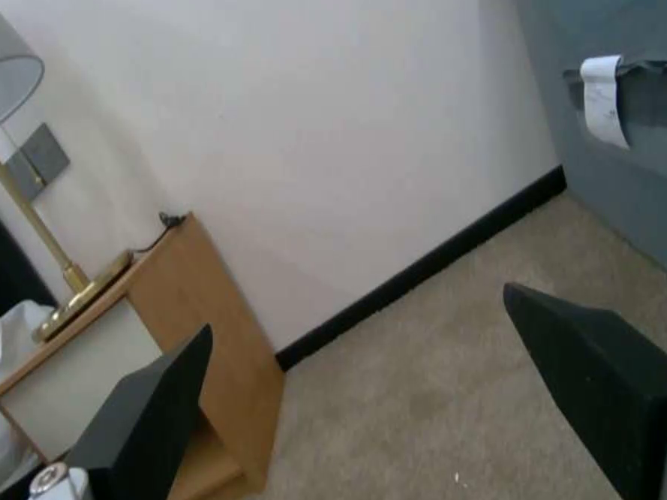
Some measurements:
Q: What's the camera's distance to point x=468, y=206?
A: ~90.0 centimetres
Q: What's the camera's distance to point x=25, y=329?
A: ~92.8 centimetres
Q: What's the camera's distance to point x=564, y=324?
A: ~9.9 centimetres
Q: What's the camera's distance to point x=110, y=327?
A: ~66.4 centimetres
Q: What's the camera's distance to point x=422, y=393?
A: ~70.6 centimetres
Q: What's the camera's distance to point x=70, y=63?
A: ~85.7 centimetres
